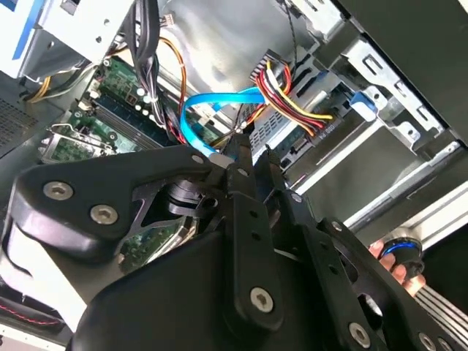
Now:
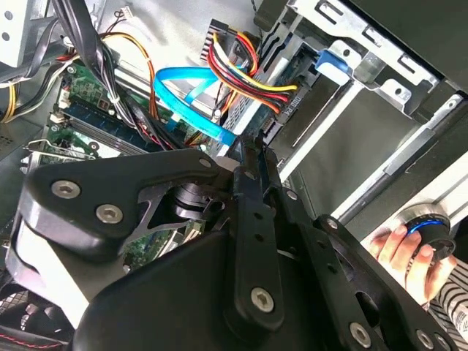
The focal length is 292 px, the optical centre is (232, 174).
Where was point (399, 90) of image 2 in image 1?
[411, 131]
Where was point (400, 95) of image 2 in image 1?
[411, 135]
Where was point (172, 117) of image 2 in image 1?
[199, 121]
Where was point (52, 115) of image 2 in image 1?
[81, 103]
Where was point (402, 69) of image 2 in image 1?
[418, 116]
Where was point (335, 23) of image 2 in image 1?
[375, 74]
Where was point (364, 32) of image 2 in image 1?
[395, 84]
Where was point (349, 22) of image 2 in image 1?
[386, 75]
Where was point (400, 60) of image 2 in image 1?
[418, 109]
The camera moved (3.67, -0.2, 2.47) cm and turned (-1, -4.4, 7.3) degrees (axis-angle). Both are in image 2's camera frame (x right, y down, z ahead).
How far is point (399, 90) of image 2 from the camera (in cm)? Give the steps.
Match in image 1: (411, 131)
Lens distortion: small
Without the rotation = (411, 131) rotated by (1, 4.4, -7.3) degrees = (436, 98)
Shift in x = 436 - 399 = 37 px
Pixels from centre = 436 - 232 = 204 px
Depth = (focal length * move right - pixels from centre * move ahead) / shift = (292 * 3.67 - 204 * 2.47) / 37 = (1071.64 - 503.88) / 37 = 567.76 / 37 = 15.3 cm
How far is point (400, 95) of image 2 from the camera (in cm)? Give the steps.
Match in image 1: (411, 135)
Lens distortion: small
Without the rotation = (411, 135) rotated by (1, 4.4, -7.3) degrees = (437, 102)
Shift in x = 437 - 400 = 37 px
Pixels from centre = 437 - 232 = 205 px
Depth = (focal length * move right - pixels from centre * move ahead) / shift = (292 * 3.67 - 205 * 2.47) / 37 = (1071.64 - 506.35) / 37 = 565.29 / 37 = 15.3 cm
